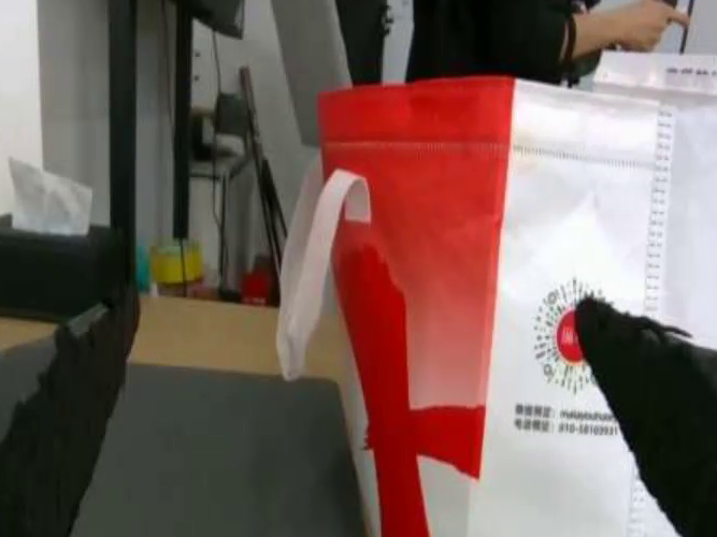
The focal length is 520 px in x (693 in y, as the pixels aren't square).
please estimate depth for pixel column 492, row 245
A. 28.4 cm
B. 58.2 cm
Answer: A. 28.4 cm
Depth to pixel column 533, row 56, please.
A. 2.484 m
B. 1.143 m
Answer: B. 1.143 m
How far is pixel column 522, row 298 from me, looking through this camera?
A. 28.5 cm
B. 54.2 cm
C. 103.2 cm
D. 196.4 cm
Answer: A. 28.5 cm
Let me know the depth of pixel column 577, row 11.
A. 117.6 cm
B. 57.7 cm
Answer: A. 117.6 cm
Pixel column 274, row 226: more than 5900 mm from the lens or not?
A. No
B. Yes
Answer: A. No
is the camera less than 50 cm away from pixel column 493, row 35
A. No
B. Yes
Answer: A. No
